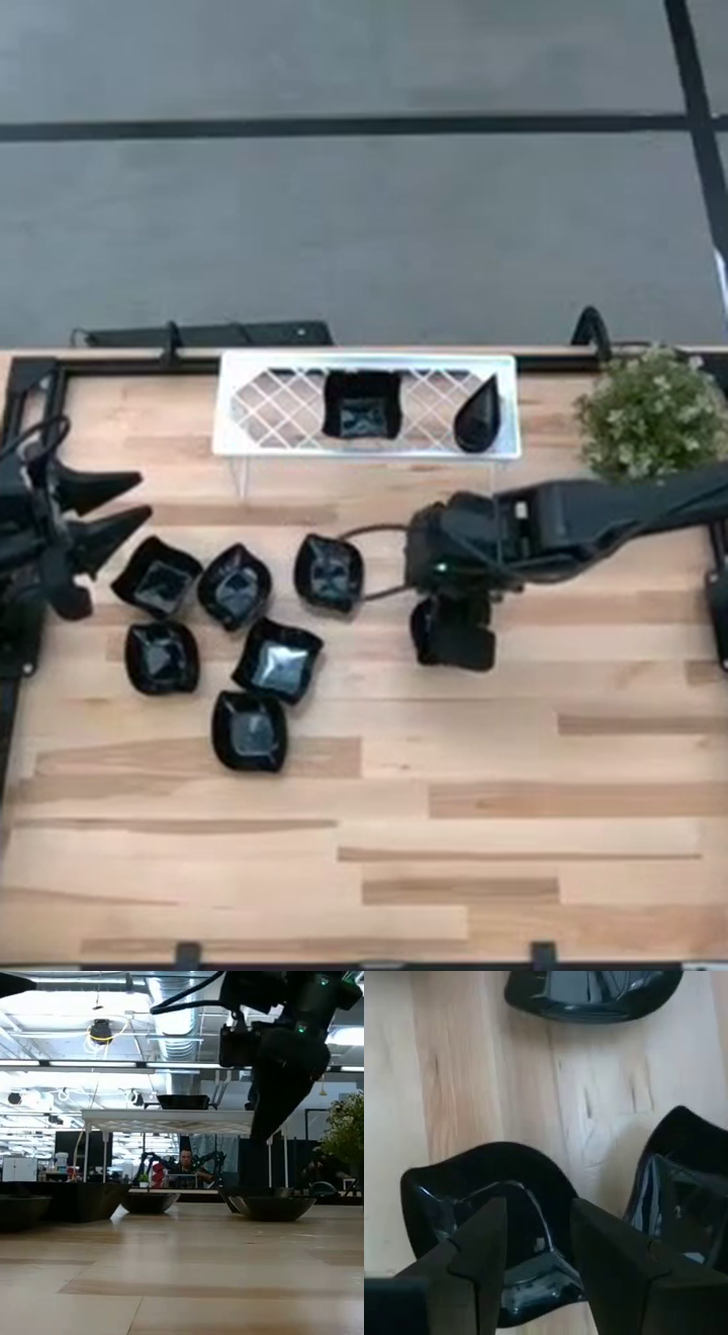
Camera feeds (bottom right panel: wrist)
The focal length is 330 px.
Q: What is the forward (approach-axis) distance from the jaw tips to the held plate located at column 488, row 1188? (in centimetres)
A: approximately 5.8 centimeters
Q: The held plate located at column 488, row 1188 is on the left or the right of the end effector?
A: left
